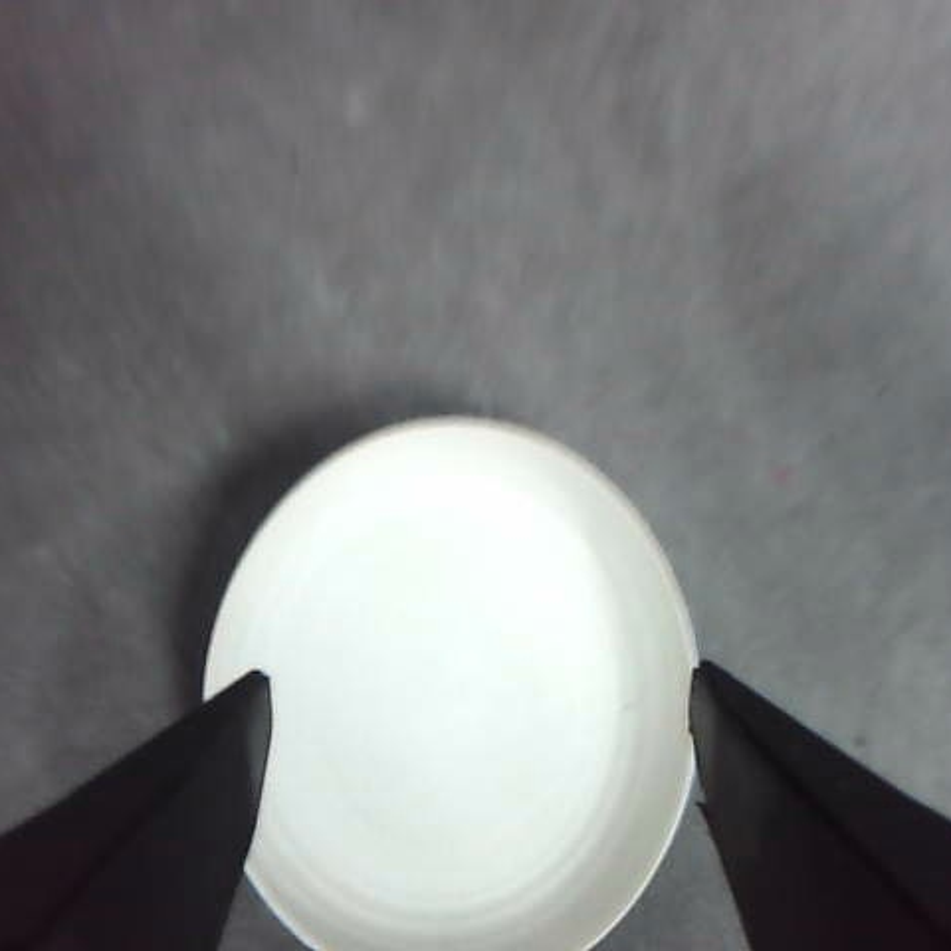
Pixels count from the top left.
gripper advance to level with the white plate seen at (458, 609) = 21.3 cm
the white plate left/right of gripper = Left
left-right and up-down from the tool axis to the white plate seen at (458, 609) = 1.1 cm left, then 10.4 cm down
